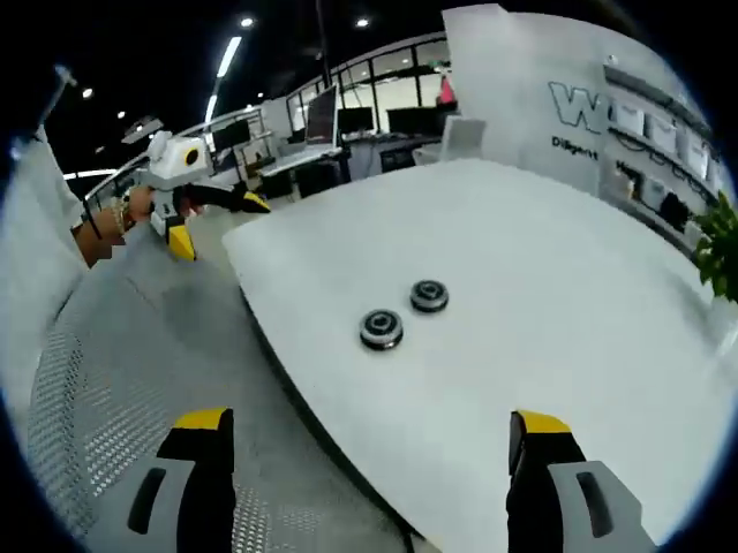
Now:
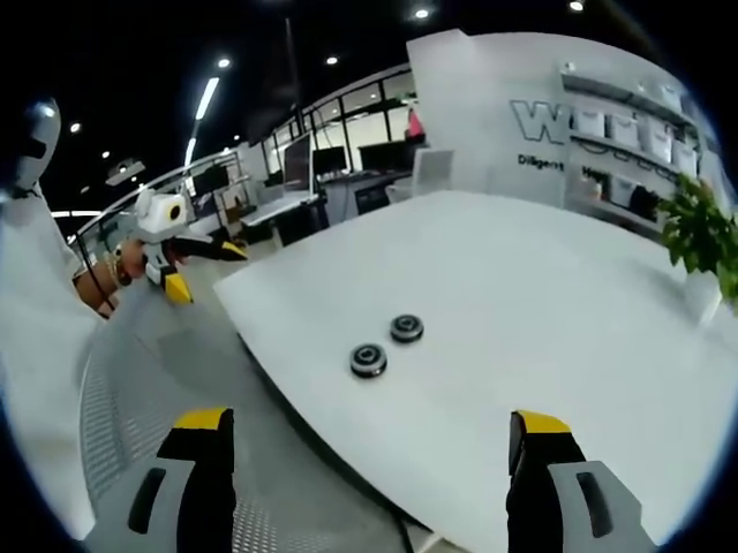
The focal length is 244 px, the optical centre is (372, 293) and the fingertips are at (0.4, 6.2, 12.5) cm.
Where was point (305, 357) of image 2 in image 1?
[312, 321]
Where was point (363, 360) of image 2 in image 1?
[376, 328]
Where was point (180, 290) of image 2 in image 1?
[184, 246]
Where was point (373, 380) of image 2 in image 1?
[385, 353]
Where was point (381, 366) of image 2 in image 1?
[396, 338]
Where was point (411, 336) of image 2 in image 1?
[433, 306]
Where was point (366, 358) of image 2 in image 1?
[379, 327]
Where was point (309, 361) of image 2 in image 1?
[317, 325]
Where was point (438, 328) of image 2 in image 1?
[464, 301]
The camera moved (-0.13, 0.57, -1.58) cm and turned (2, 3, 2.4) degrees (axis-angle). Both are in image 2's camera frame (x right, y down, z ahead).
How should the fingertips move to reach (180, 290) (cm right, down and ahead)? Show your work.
In image 1: (184, 246)
Lens distortion: too large to triangulate
Estimated depth ≈ 22.2 cm
Right of the camera ≈ -22.5 cm
Down from the camera ≈ -0.4 cm
Offset = (right, down, depth) - fingertips = (-22.5, -0.4, 22.2) - (0.4, 6.2, 12.5) = (-22.9, -6.6, 9.7) cm
Between the fingers? no
